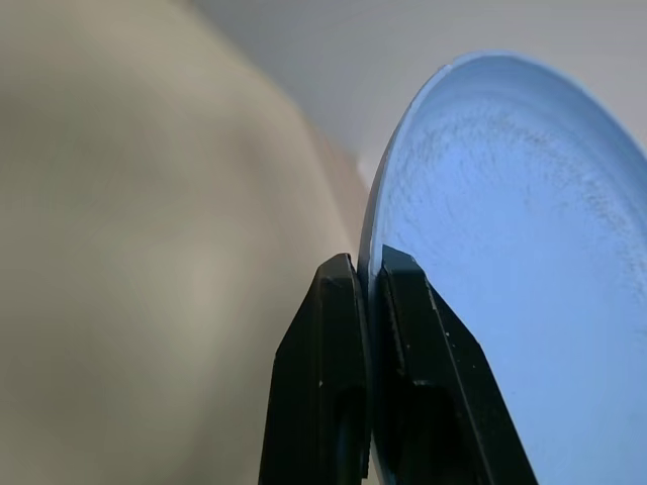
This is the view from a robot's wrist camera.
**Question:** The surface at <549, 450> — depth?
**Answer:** around 128 millimetres

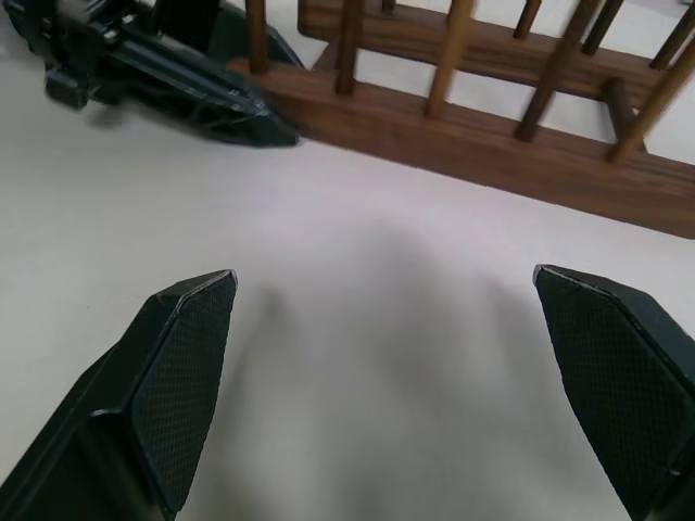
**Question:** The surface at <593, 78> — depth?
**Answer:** around 223 millimetres

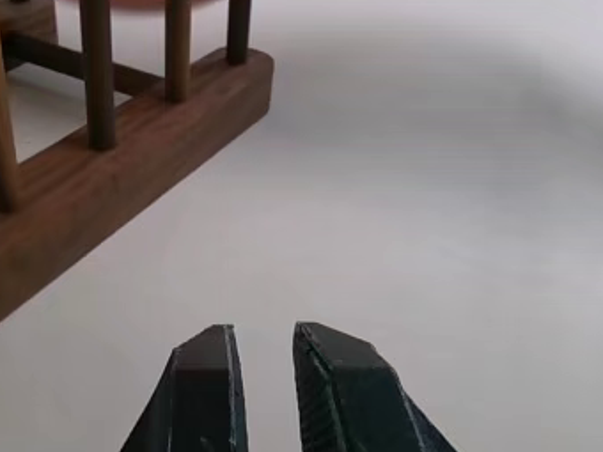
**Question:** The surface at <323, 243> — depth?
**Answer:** around 201 millimetres

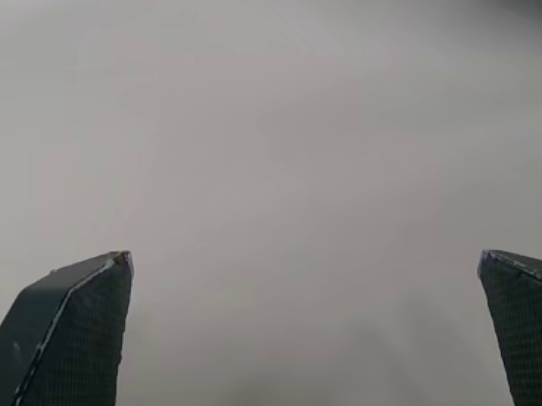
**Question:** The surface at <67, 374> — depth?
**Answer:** around 69 millimetres

